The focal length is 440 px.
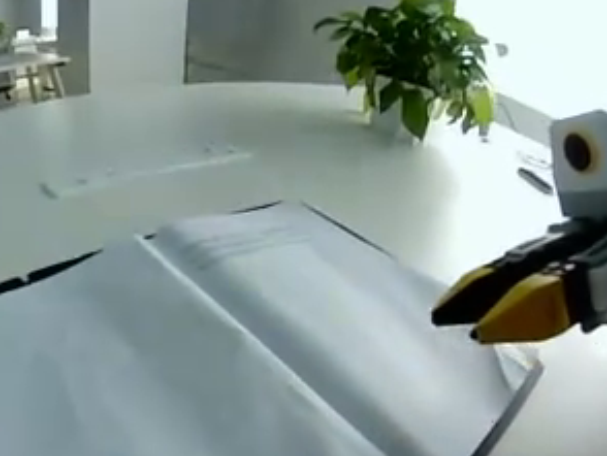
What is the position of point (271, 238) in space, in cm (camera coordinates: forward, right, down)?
(39.3, -2.9, 0.9)

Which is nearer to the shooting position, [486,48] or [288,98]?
[486,48]

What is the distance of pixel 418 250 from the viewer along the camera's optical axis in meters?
0.454

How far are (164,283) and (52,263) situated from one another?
0.109 meters

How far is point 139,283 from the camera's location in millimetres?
300

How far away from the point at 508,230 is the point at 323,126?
437mm

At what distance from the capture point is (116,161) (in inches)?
21.56

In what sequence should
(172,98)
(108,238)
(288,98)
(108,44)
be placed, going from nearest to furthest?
1. (108,238)
2. (172,98)
3. (288,98)
4. (108,44)

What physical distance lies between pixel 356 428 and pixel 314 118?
2.680ft

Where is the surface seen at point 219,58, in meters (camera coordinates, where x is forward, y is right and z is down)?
(3.416, -0.616, -1.436)

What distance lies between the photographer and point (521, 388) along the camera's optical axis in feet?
0.939

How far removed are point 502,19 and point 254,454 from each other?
2638 millimetres

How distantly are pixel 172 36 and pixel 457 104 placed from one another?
2491 millimetres

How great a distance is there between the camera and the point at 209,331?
10.57 inches

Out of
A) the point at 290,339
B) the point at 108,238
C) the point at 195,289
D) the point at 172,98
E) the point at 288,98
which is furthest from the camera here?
the point at 288,98

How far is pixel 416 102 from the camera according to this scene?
81.9cm

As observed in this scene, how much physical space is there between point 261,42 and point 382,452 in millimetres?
3313

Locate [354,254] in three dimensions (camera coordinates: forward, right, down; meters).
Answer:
(0.402, 0.047, 0.023)

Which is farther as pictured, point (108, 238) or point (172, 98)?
point (172, 98)

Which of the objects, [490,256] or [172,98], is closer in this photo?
[490,256]

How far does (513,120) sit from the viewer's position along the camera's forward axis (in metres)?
2.169

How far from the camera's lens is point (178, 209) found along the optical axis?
440mm

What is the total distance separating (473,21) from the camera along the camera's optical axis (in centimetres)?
223.1
